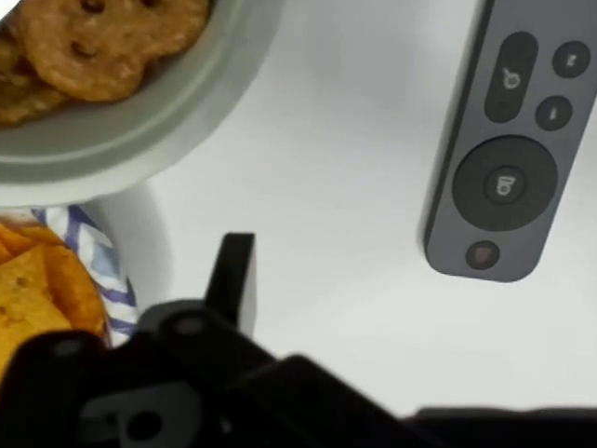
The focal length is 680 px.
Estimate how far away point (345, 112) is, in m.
0.247
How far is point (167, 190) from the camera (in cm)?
25.6
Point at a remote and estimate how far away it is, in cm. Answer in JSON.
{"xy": [534, 94], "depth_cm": 24.3}
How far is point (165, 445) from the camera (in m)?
0.116
